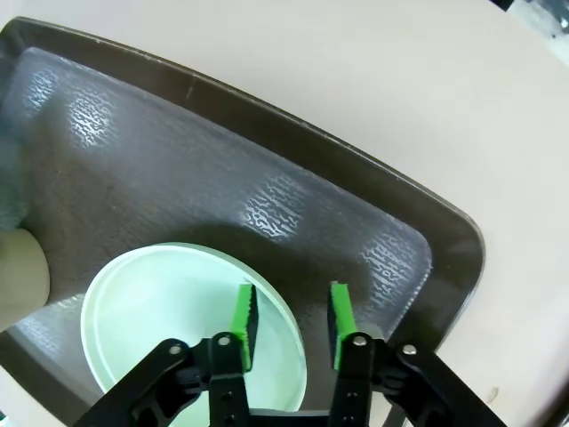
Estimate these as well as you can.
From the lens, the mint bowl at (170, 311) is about 17 centimeters away.
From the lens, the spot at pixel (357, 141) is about 17 centimeters away.
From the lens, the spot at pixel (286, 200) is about 18 centimeters away.
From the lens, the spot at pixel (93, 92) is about 18 centimeters away.
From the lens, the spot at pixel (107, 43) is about 15 centimeters away.
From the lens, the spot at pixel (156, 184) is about 18 centimeters away.
